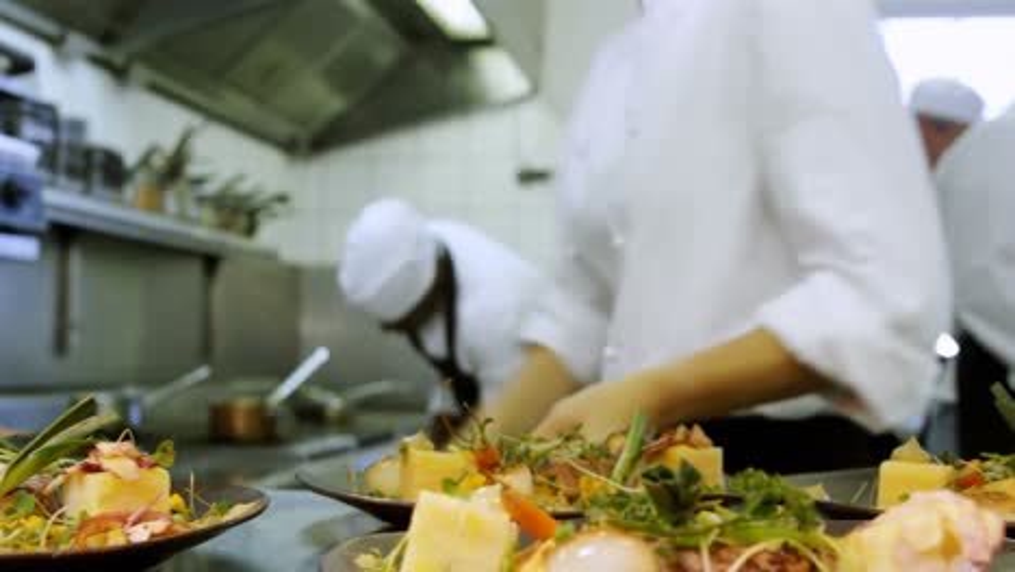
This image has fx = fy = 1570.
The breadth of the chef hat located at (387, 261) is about 0.2 m.
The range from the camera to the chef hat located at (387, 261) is 2.8 m.
